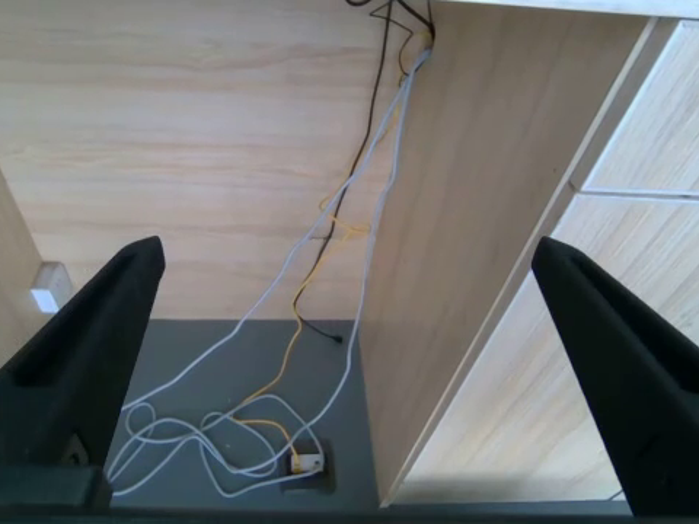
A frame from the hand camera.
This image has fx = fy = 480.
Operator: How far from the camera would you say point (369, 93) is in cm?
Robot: Roughly 86 centimeters
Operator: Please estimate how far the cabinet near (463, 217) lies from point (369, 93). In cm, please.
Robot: Roughly 35 centimeters
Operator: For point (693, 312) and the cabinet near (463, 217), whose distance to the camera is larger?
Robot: The cabinet near (463, 217)
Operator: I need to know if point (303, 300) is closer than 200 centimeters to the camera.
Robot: Yes
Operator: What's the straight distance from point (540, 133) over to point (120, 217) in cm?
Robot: Roughly 85 centimeters
